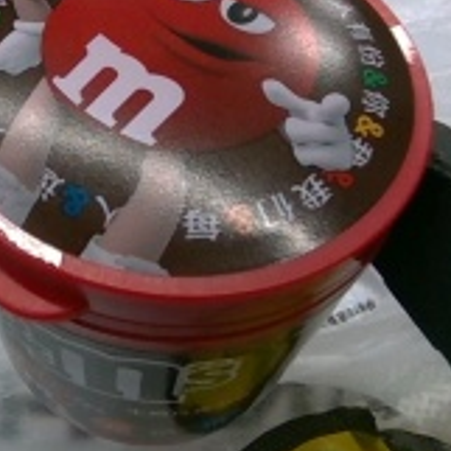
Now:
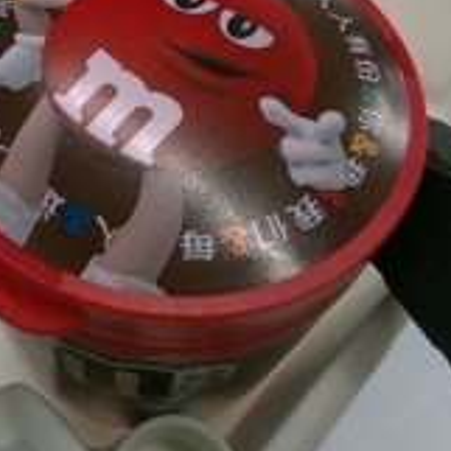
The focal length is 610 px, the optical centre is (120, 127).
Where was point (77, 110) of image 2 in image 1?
moved
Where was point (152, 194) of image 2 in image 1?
moved
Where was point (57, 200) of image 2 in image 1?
moved
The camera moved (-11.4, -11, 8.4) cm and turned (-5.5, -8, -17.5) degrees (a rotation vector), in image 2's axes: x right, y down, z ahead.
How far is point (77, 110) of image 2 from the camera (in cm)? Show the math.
Same point in image 1: it moved, so can't triangulate
Estimated depth ≈ 7.8 cm
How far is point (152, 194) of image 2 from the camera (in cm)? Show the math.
Same point in image 1: it moved, so can't triangulate
Estimated depth ≈ 7.2 cm
